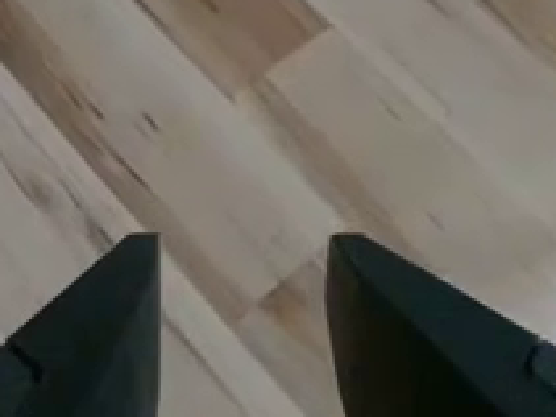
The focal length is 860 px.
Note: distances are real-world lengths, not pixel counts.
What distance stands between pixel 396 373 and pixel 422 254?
0.154 meters

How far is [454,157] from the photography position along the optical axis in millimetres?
251

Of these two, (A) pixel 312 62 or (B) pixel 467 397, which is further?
(A) pixel 312 62

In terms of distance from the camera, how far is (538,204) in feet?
0.819

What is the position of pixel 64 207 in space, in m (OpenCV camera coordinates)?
(-0.056, 0.000, 0.220)

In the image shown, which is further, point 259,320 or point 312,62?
point 312,62

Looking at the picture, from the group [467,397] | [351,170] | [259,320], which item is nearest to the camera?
[467,397]

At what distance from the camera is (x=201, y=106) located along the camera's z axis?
24.1cm

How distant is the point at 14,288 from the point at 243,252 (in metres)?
0.059

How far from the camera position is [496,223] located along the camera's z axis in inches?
9.62

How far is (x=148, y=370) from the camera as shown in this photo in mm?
88

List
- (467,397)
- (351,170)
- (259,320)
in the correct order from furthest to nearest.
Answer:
(351,170), (259,320), (467,397)

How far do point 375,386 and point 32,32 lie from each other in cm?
18.4

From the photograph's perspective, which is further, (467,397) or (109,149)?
(109,149)

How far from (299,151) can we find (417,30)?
6.0 cm

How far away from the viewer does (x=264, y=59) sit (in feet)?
0.827

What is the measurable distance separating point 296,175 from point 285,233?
0.018 meters

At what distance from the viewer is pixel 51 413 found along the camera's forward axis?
0.063m

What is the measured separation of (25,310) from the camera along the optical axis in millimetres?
208

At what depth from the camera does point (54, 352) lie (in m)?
0.072

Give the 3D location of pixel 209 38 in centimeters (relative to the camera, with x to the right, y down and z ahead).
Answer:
(-2.1, -5.1, 25.1)

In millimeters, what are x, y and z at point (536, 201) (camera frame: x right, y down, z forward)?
(71, -3, 250)

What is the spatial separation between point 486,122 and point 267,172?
0.069 metres
